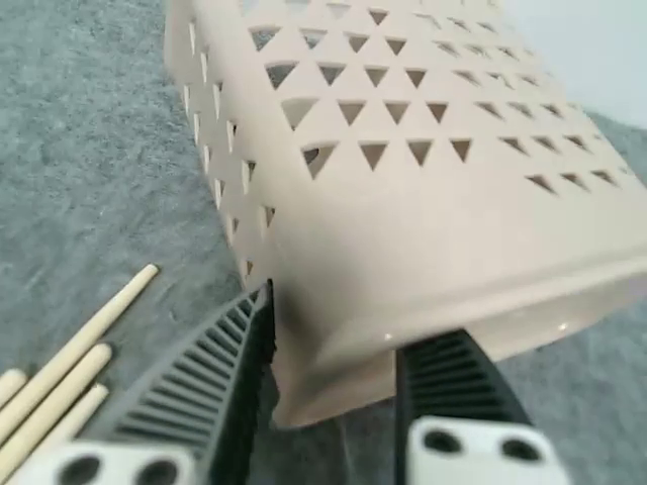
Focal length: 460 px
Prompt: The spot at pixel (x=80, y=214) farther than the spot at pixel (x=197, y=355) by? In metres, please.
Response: 0.053

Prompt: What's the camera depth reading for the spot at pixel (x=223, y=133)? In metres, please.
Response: 0.141

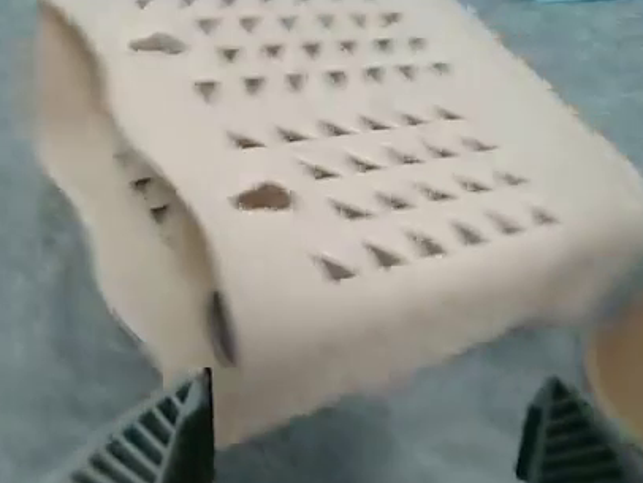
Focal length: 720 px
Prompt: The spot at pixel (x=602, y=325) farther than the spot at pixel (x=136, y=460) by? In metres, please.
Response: 0.166

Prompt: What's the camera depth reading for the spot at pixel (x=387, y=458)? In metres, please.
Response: 0.194

